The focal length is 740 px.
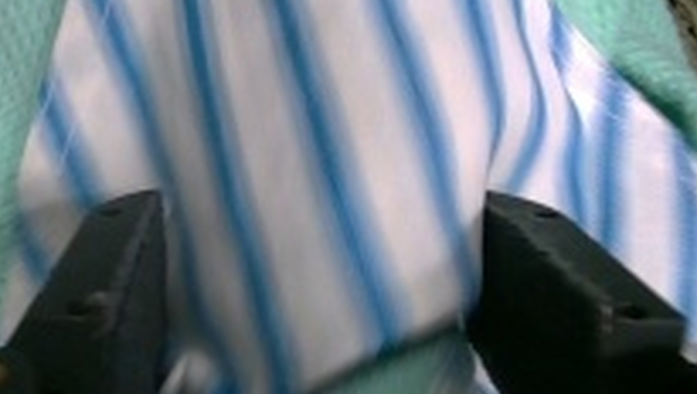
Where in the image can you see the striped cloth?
[300,86]

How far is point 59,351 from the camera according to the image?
0.217 ft

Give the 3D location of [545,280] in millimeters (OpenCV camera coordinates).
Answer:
(21, 9, 82)

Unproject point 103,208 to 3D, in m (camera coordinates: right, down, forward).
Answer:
(-0.032, 0.002, 0.092)

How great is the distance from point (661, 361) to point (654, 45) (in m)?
0.080

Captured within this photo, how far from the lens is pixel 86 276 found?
76 mm

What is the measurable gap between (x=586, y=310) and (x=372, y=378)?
2.9 centimetres

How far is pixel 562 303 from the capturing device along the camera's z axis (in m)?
0.079

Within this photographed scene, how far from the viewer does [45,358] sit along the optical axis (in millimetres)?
66

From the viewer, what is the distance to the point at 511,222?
9.0cm

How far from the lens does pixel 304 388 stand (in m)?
0.089

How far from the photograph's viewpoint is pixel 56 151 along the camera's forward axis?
9.8 cm

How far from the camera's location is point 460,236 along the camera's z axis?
0.309 ft
